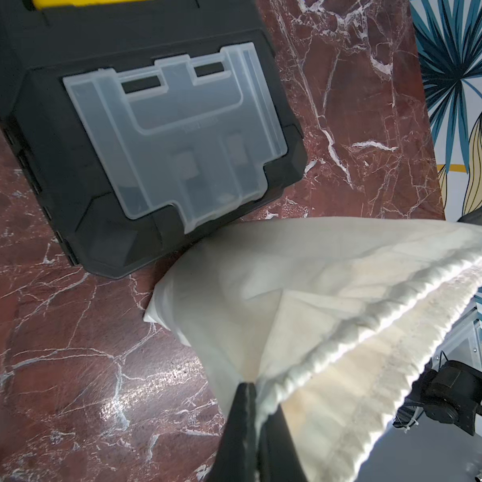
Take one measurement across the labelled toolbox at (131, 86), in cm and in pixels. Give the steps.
True size: about 20.6 cm
Edges: (12, 148), (261, 20)
Size in the image = sqrt((261 - 12)^2 + (148 - 20)^2) = 280 px
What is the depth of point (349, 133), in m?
0.50
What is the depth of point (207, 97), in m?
0.19
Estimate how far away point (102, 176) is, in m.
0.16
